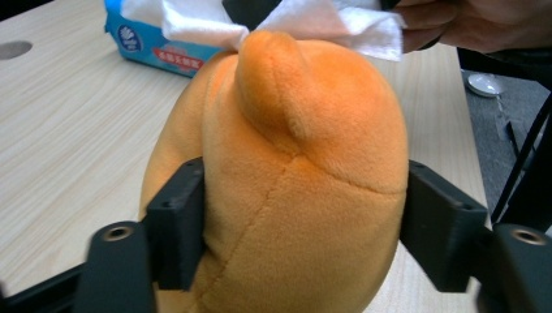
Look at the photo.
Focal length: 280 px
[request] What's the distance from my viewpoint to the surface at [137, 211]? Report lengths in cm.
[reply] 19.2 cm.
[request] Estimate the distance from the camera to the surface at [210, 16]. Report lengths in cm.
[reply] 9.6 cm.
[request] What depth does the camera see the surface at [198, 127] at? Report lengths in cm.
[reply] 8.9 cm.
[request] please estimate depth for the surface at [104, 151]
Report lengths in cm.
[reply] 22.8 cm.
[request] Work out how far the surface at [486, 157] is from the camera's viewpoint. Report lengths in cm.
[reply] 111.1 cm.
[request] Nearer to camera: the surface at [33, 85], or the surface at [389, 149]?
[reply] The surface at [389, 149].
